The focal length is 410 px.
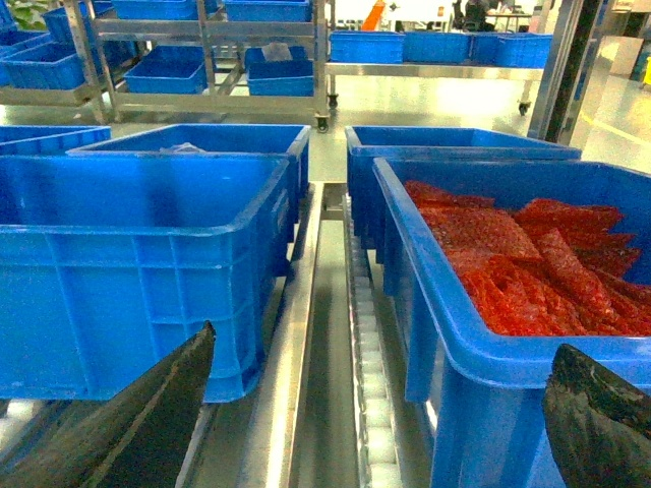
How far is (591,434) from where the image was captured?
0.079 m

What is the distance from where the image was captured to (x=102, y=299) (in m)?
0.308

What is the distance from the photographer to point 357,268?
0.617 m

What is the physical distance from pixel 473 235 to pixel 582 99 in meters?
0.537

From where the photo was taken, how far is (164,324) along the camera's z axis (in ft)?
1.044

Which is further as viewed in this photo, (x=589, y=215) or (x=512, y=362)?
(x=589, y=215)

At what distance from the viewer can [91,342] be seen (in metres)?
0.324

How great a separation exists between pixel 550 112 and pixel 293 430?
3.021ft

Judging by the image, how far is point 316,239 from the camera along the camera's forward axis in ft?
2.168

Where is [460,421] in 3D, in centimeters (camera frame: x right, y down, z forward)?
(7.2, 9.6, 22.8)

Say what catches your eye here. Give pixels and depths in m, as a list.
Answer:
- box [131, 275]: 0.300 m

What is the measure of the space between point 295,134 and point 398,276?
2.171ft

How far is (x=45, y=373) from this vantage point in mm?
338

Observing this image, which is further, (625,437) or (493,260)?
(493,260)

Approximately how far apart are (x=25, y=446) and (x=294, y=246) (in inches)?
15.53

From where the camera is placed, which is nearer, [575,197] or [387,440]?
[387,440]

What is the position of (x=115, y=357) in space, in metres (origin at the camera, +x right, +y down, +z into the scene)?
(-0.178, 0.086, 0.330)

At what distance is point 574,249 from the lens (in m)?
0.523
